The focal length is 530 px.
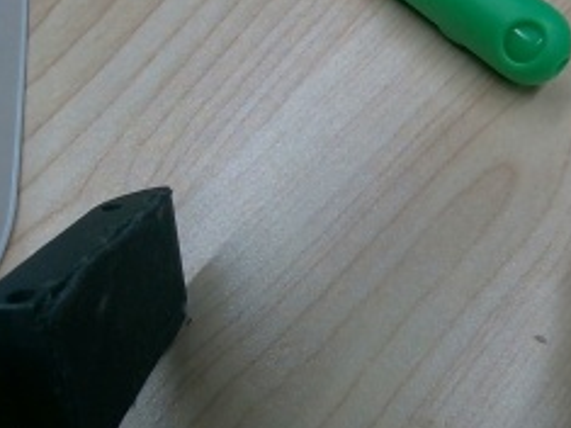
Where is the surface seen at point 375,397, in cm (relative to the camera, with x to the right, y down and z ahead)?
(1.6, 3.2, 8.9)

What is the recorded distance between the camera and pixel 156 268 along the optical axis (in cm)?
8.3

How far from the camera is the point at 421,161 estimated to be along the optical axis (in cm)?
10.8

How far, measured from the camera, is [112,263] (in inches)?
2.82

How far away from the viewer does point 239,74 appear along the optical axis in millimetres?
124

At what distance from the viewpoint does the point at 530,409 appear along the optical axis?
0.084 metres

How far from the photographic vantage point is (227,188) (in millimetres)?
111

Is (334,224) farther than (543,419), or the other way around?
(334,224)

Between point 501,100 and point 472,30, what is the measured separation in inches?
0.65

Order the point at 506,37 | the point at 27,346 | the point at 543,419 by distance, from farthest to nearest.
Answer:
the point at 506,37
the point at 543,419
the point at 27,346

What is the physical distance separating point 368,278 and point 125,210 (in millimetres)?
44

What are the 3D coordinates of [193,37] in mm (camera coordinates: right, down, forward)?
(-21, -41, 131)

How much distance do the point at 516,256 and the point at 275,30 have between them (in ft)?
0.251

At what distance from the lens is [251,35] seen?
129mm

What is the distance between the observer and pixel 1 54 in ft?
0.424

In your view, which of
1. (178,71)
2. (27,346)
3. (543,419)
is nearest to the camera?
(27,346)

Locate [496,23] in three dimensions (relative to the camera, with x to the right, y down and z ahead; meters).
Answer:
(0.044, -0.039, 0.104)

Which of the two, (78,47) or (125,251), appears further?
(78,47)

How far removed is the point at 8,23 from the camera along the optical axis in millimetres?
135

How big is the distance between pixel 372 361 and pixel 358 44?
7.3 centimetres

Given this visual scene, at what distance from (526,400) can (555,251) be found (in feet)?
0.096

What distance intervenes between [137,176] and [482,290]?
2.89 inches

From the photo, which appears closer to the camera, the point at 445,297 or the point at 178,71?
the point at 445,297
